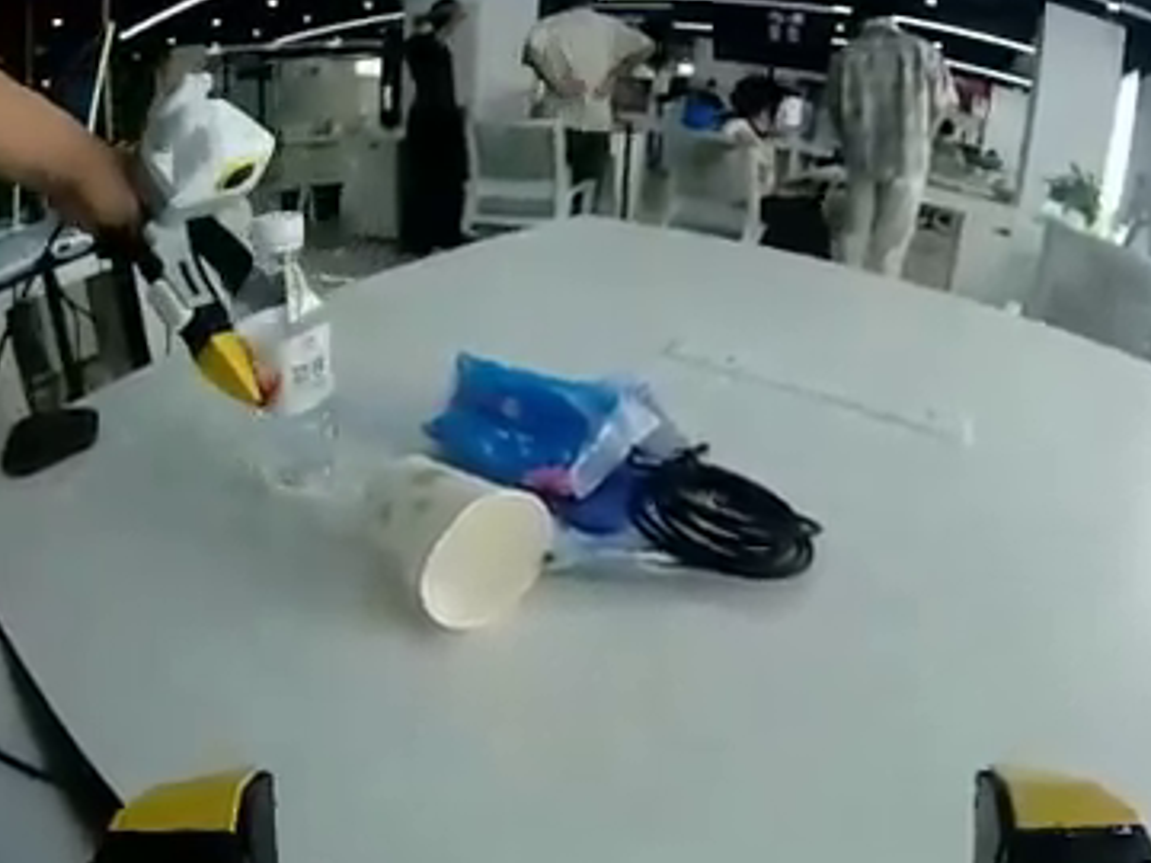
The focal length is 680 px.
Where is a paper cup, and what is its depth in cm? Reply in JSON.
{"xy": [465, 541], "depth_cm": 30.5}
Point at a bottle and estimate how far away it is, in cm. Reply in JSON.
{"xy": [302, 404], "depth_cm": 37.1}
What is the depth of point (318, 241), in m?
4.249
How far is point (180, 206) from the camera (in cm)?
29.9
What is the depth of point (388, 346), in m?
0.627
